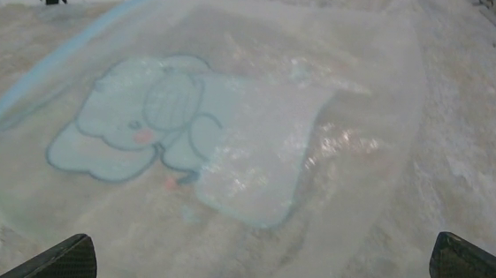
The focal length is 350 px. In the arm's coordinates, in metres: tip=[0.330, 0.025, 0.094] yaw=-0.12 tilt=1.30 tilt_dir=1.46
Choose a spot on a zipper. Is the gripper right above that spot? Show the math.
Zipper: at (66, 47)
Going straight down, the gripper lands: below the image
Offset right in the image: about -0.220 m
Offset up in the image: about 0.296 m
Image right, in the arm's axes = (cos(yaw), sin(yaw)) = (cos(-0.12), sin(-0.12)) = (0.993, -0.120)
Image up, in the arm's axes = (-sin(yaw), cos(yaw)) = (0.120, 0.993)
Move = offset right * image right + offset up * image up = -0.220 * (0.993, -0.120) + 0.296 * (0.120, 0.993) = (-0.183, 0.320) m
New position = tip + move = (0.330, 0.025) + (-0.183, 0.320) = (0.147, 0.345) m
Distance to move = sqrt((-0.183)^2 + 0.320^2) = 0.369 m
Lined up (within 0.02 m)? 0.369 >= 0.02, so no
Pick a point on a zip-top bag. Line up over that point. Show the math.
Zip-top bag: at (234, 135)
Going straight down, the gripper lands: below the image
Offset right in the image: about -0.024 m
Offset up in the image: about 0.144 m
Image right, in the arm's axes = (cos(yaw), sin(yaw)) = (cos(-0.12), sin(-0.12)) = (0.993, -0.120)
Image up, in the arm's axes = (-sin(yaw), cos(yaw)) = (0.120, 0.993)
Move = offset right * image right + offset up * image up = -0.024 * (0.993, -0.120) + 0.144 * (0.120, 0.993) = (-0.007, 0.146) m
New position = tip + move = (0.330, 0.025) + (-0.007, 0.146) = (0.323, 0.171) m
Distance to move = sqrt((-0.007)^2 + 0.146^2) = 0.146 m
Lined up before the move (within 0.02 m)? 0.146 >= 0.02, so no
